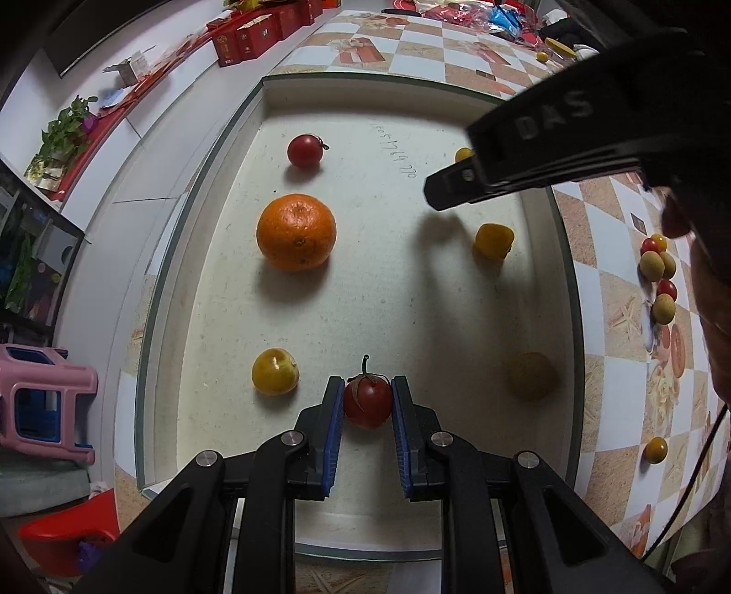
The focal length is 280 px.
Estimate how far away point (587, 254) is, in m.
0.162
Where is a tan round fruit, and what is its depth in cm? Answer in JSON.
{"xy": [532, 375], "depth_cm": 11.7}
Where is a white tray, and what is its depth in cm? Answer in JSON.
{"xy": [192, 219], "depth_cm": 12.7}
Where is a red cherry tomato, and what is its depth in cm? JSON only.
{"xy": [368, 406], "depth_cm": 10.7}
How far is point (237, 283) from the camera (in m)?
0.143
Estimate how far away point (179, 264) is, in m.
0.123
